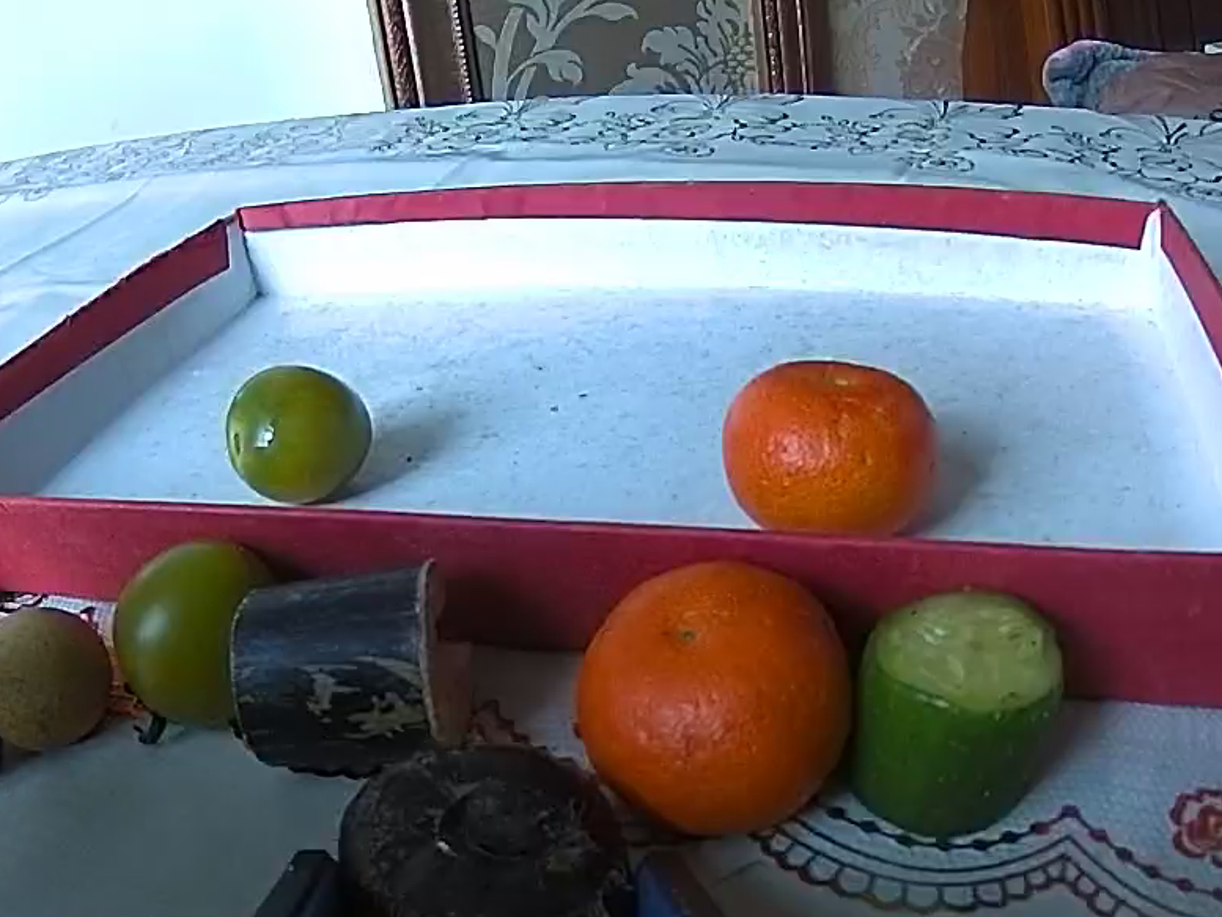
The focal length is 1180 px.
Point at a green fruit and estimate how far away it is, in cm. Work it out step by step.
Location: (298, 434)
Opposite edges: (225, 435), (371, 435)
Size in the image = 371 - 225 = 146 px
Real size: about 3.5 cm
Distance = focal length * real size / size in the image = 1180 * 3.5 / 146 = 28.3 cm
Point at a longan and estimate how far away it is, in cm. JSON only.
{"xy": [46, 675], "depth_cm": 21.4}
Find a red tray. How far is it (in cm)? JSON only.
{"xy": [1213, 628], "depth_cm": 16.8}
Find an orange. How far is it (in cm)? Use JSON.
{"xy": [828, 445], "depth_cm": 22.0}
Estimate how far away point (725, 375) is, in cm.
30.6
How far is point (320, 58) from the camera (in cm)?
93.4
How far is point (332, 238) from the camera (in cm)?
39.4
